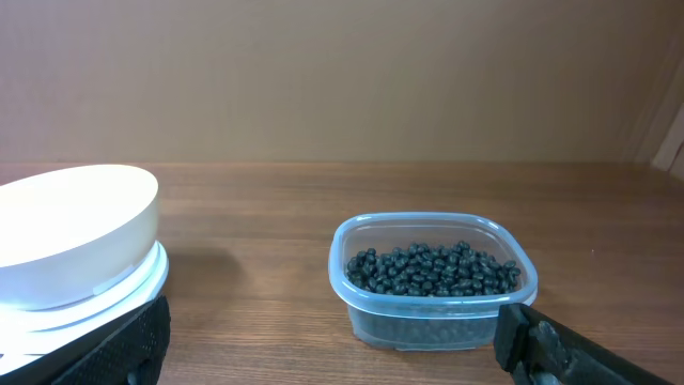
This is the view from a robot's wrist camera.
What is the distance between the camera and the white bowl at pixel column 67, row 232 in meters? Tell me briefly. 0.359 metres, roughly.
Would the spot at column 542, row 239 be more than 0.2 metres from the camera in this shot? Yes.
Of the spot at column 189, row 165 and the spot at column 413, row 47, which sits deeper in the scene? Answer in a sentence. The spot at column 189, row 165 sits farther back.
Depth check: which is nearer the camera, the spot at column 418, row 230 or the spot at column 635, row 128? Answer in a sentence. The spot at column 418, row 230 is closest.
